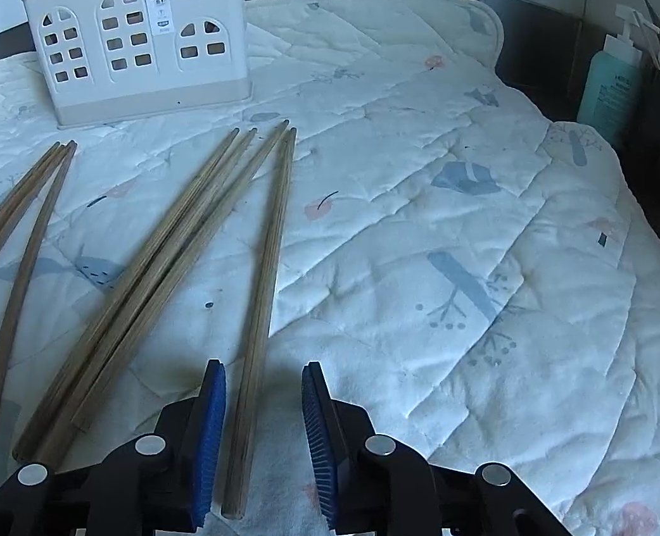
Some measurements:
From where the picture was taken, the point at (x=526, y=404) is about 12.5 cm away.
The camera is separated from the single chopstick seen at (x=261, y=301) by 15.2 cm.
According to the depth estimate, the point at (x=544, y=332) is 14.9 cm from the camera.
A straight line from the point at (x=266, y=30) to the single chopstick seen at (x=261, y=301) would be 35.9 cm long.
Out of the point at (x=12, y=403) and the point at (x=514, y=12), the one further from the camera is the point at (x=514, y=12).
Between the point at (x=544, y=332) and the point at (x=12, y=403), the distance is 22.2 cm.
